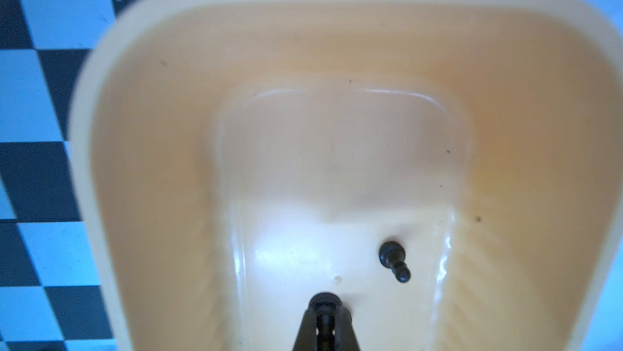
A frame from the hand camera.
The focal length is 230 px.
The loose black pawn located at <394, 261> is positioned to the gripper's right.
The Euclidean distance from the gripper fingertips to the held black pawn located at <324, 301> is 8 mm.
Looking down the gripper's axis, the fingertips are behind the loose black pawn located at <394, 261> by 36 mm.
